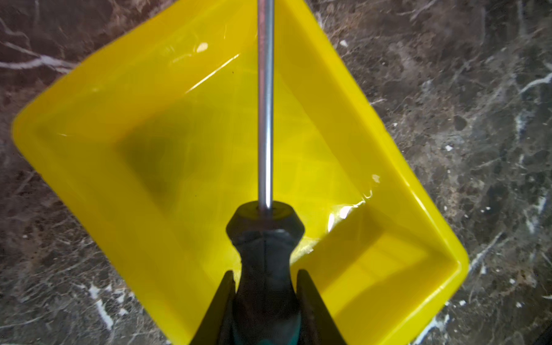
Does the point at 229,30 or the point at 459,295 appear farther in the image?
the point at 459,295

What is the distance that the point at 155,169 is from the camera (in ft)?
0.546

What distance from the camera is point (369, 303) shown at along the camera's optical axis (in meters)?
0.154

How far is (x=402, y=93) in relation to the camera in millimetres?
225

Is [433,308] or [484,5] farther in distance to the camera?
[484,5]

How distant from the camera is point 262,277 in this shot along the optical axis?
0.073 m

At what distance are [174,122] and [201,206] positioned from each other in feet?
0.231

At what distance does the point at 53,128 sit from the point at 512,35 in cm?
45.1

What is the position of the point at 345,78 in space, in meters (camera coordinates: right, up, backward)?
(0.042, 0.053, -0.124)

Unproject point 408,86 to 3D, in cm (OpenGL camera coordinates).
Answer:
(14.3, 8.8, -22.6)

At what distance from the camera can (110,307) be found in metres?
0.177

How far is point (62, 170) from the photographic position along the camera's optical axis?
3.99 inches

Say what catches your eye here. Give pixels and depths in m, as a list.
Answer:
- yellow bin (83, 164): 0.117 m
- screwdriver (266, 257): 0.073 m

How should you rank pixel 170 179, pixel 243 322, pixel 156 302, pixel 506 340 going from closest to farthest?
1. pixel 243 322
2. pixel 156 302
3. pixel 170 179
4. pixel 506 340

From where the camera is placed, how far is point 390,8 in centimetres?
22.4

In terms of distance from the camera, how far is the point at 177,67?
0.454 feet

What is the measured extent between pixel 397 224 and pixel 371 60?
0.521 feet

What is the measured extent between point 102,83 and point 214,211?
111 mm
